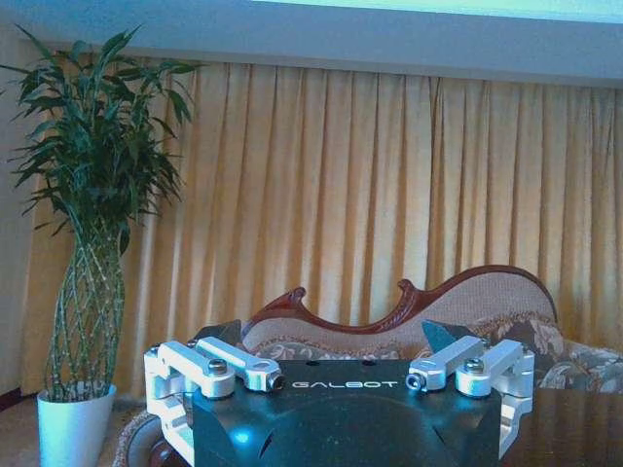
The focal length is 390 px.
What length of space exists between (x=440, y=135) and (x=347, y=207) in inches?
32.28

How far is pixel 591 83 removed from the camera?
2588mm

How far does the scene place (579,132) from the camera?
264.8 cm

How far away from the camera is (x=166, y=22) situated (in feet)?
6.823

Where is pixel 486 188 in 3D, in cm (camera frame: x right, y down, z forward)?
(118.6, -34.0, 262.4)

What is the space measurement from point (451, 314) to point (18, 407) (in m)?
2.657

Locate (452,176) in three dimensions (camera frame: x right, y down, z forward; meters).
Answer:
(0.945, -0.417, 2.609)

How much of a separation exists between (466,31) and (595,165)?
1441 millimetres

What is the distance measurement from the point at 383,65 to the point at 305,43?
0.577 metres

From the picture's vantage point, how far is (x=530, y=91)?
8.734 feet

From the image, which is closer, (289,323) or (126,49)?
(289,323)

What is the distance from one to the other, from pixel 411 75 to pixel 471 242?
121.9 cm

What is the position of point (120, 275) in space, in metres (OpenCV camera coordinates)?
(-0.978, 0.193, 1.929)

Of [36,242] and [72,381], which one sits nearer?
[72,381]

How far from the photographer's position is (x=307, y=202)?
2573 mm

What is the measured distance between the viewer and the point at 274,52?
7.725 feet

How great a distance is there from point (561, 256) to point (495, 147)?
86.8cm

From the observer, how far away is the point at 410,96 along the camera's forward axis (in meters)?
2.618

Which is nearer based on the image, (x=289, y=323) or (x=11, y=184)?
(x=289, y=323)

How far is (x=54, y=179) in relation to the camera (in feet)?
6.135

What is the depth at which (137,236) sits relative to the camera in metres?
2.527
